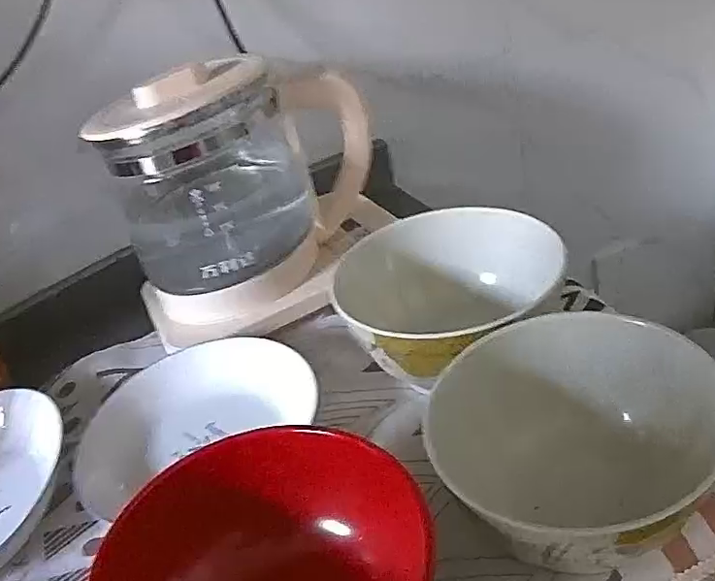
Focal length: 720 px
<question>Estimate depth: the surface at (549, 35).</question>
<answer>77.3 cm</answer>
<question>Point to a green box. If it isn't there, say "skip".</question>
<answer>skip</answer>
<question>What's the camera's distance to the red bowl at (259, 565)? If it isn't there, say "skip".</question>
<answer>35.4 cm</answer>
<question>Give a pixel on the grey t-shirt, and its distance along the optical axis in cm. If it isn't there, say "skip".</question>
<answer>skip</answer>
